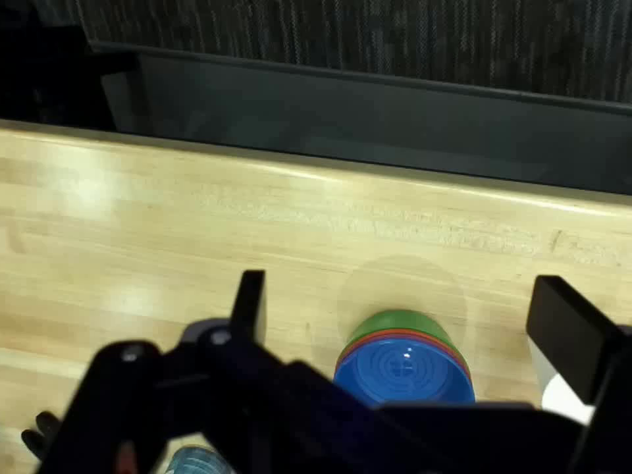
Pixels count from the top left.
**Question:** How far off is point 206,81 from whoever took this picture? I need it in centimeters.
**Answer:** It's about 134 cm away.

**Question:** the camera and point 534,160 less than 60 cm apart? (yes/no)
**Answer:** No

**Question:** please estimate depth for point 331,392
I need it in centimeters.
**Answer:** Somewhere near 9 cm.

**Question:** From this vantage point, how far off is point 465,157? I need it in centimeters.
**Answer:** The camera is 121 cm from point 465,157.

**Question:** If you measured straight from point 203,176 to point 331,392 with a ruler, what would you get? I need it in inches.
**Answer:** I'd say 15 in.

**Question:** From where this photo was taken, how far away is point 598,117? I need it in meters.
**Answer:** 1.11 m from the camera.

